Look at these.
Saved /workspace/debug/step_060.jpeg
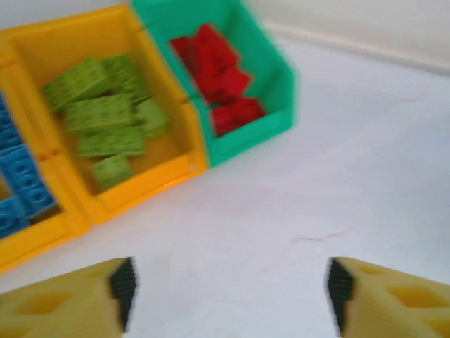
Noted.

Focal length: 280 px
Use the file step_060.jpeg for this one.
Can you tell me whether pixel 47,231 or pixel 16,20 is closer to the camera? pixel 47,231
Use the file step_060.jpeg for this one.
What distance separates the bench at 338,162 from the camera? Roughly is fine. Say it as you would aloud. fourteen inches
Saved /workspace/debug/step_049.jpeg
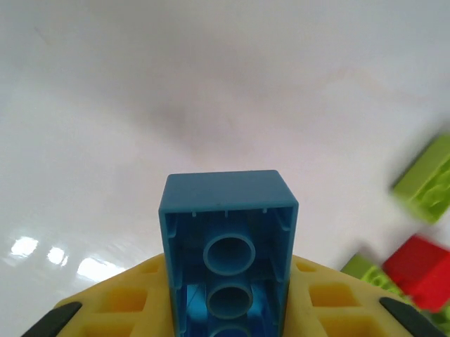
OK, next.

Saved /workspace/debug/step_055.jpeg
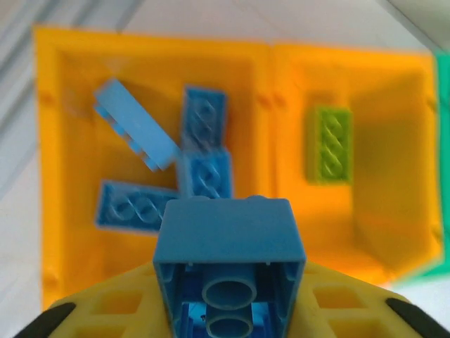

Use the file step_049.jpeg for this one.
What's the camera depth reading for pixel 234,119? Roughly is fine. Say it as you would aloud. seven inches
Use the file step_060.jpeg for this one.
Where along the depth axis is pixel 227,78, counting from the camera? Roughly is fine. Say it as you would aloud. thirteen inches
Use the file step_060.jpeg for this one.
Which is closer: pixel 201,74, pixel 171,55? pixel 171,55
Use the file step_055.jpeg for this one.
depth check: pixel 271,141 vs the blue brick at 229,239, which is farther pixel 271,141
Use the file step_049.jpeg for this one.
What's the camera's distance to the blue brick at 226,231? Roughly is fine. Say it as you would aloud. three inches
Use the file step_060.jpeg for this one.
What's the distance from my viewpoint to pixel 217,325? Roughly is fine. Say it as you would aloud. ten inches
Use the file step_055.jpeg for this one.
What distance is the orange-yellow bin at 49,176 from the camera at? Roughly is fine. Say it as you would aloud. five inches
